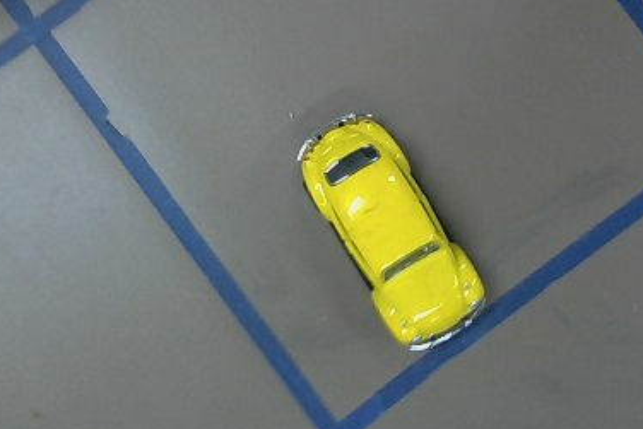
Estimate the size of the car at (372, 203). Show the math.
Actual span ~ 10.7 cm
Edges: (326, 128), (454, 334)
Apparent span = sqrt((454 - 326)**2 + (334 - 128)**2) = 243 px
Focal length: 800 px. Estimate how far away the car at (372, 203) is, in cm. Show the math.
Depth = focal length * actual span / apparent span = 800 * 10.7 / 243 = 35.2 cm
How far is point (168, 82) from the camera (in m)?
0.359
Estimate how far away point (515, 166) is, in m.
0.360
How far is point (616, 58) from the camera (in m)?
0.362
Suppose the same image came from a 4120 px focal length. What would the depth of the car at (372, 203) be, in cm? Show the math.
Depth = focal length * actual span / apparent span = 4120 * 10.7 / 243 = 181.4 cm
